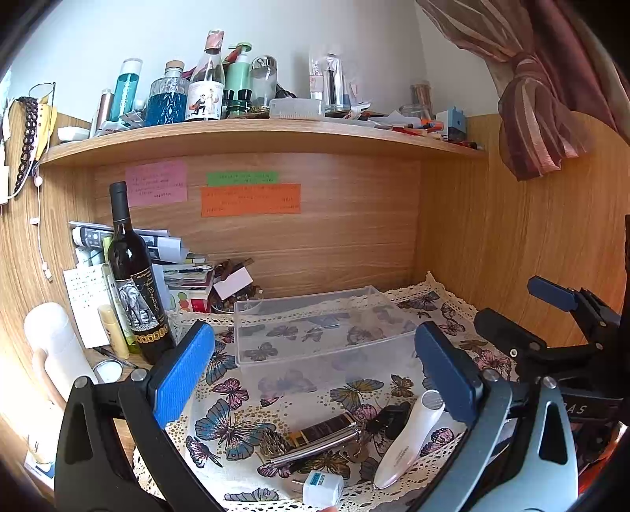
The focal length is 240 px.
Q1. Quick sanity check: the point at (321, 140) more than 60 centimeters out from the camera? Answer in JSON.
A1. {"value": false}

Q2. Could you estimate how far the point at (354, 432) is from the camera? (in cm) Answer in JSON.
A2. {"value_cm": 20.8}

Q3. I want to know how far the point at (400, 247) is from the camera. (in cm) Answer in JSON.
A3. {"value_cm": 60.3}

Q4. Seen from the camera, which is farther off, the point at (171, 121) or the point at (238, 194)? Answer in JSON.
A4. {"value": "point at (238, 194)"}

Q5. How far is the point at (251, 412) from me, looking through this camera? (in cm) Answer in JSON.
A5. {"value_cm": 24.6}

Q6. Between the point at (400, 247) and the point at (171, 121), how far is it? (in cm) Answer in JSON.
A6. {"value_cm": 57.0}

